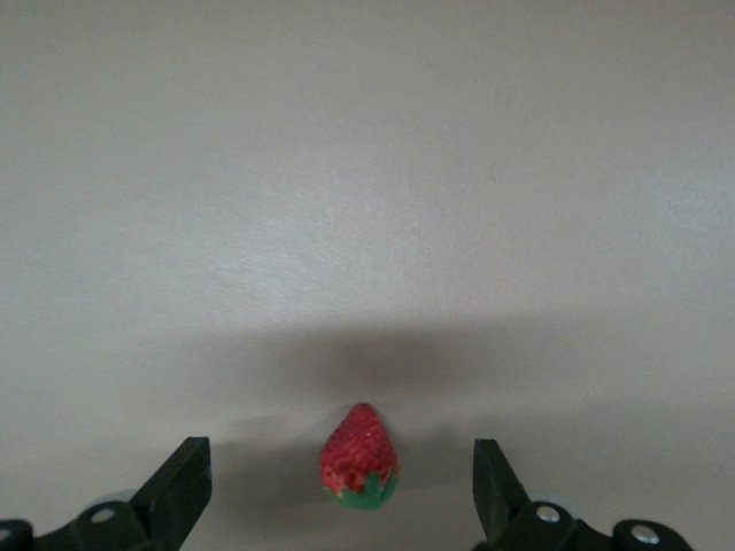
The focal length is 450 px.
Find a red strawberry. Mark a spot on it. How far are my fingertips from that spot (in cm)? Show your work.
Where the fingertips would meet: at (343, 448), depth ≈ 16.4 cm
Red strawberry: at (358, 462), depth ≈ 16.0 cm
Ahead = object depth - fingertip depth = 16.0 - 16.4 = -0.4 cm
Right of the fingertips ≈ 0.6 cm
Down from the fingertips ≈ 0.3 cm
Total distance = sqrt(ahead^2 + right^2 + down^2) = sqrt((-0.4)^2 + 0.6^2 + 0.3^2) = 0.8 cm
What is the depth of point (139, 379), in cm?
18.6
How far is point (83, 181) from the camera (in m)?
0.189
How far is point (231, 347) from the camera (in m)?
0.188
